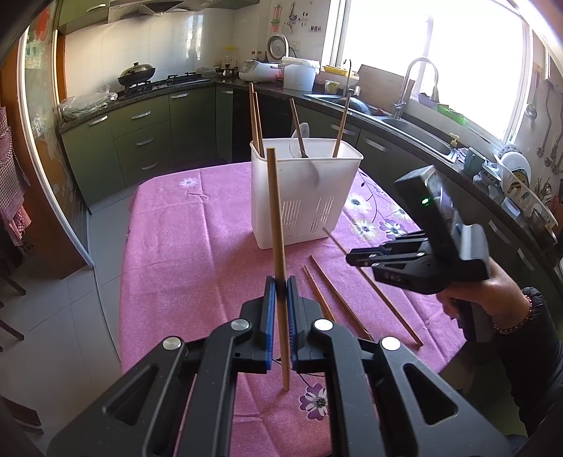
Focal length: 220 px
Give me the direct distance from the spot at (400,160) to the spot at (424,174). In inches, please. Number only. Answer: 27.8
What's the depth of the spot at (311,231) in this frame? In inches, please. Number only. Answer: 13.6
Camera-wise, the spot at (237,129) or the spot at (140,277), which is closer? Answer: spot at (140,277)
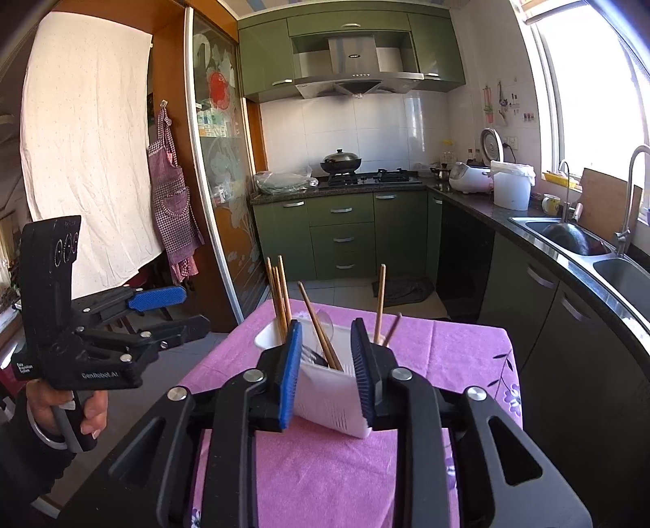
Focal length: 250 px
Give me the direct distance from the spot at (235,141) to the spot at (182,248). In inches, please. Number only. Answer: 33.5
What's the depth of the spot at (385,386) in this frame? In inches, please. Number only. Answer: 3.1
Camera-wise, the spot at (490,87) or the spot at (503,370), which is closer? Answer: spot at (503,370)
